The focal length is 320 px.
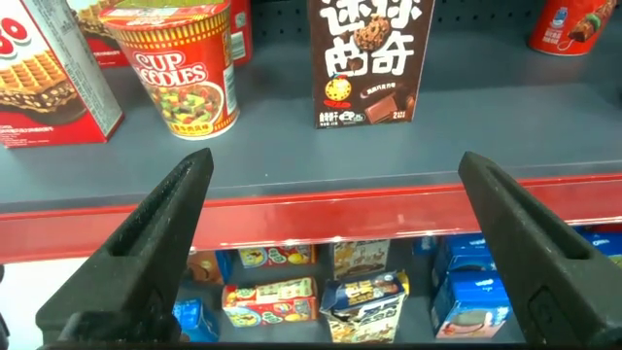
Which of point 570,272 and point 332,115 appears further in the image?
point 332,115

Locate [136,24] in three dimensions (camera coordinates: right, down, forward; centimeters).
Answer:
(-11.6, -10.1, 21.2)

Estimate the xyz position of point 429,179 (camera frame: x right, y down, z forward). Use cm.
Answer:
(8.9, 0.1, 24.4)

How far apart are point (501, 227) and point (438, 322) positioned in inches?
18.49

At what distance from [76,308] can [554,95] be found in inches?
15.99

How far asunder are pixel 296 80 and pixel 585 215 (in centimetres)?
29.0

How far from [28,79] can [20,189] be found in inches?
3.34

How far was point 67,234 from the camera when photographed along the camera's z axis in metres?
0.239

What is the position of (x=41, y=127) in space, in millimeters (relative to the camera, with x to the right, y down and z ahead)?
(-234, -44, 278)

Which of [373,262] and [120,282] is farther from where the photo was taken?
[373,262]

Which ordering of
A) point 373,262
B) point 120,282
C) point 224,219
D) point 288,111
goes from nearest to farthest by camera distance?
1. point 120,282
2. point 224,219
3. point 288,111
4. point 373,262

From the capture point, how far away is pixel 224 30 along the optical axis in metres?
0.244

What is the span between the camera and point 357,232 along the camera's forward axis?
9.74 inches

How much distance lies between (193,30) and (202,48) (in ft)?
0.046

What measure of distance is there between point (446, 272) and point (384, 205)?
1.045 ft

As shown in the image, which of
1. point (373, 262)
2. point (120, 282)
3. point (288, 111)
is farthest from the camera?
point (373, 262)

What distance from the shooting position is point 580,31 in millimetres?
368

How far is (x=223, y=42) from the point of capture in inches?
9.72

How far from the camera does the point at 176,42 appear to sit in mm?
223

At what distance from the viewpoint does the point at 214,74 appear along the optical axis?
0.253 m

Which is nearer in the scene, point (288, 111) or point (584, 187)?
point (584, 187)

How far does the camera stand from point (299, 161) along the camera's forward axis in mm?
261

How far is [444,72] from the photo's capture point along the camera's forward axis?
0.371m
